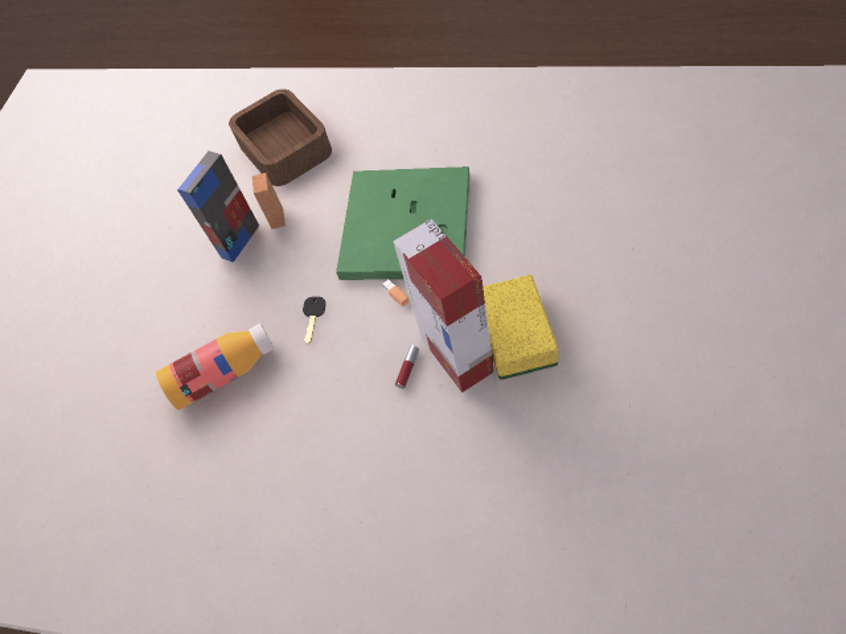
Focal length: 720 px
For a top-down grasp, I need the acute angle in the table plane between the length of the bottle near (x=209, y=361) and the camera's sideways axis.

Approximately 30°

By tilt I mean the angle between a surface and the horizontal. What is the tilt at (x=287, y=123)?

Approximately 0°

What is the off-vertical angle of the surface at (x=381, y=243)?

Approximately 90°

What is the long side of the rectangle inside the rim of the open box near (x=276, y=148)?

Approximately 9.3 centimetres

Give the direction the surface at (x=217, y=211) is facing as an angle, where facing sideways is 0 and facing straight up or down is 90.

Approximately 0°

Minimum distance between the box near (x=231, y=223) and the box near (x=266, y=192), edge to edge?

Approximately 1.4 centimetres

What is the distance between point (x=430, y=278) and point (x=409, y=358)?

Approximately 16.3 centimetres

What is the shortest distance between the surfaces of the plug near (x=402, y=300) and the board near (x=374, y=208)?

Approximately 0.6 centimetres

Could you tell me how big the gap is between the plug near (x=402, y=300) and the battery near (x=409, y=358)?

Approximately 5.1 centimetres

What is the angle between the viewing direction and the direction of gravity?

Approximately 32°

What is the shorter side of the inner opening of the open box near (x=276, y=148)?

Approximately 7.2 centimetres

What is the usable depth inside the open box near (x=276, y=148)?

Approximately 2.9 centimetres

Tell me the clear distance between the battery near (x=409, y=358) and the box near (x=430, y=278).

Approximately 0.9 centimetres

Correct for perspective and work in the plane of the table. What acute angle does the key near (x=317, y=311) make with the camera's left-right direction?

Approximately 85°

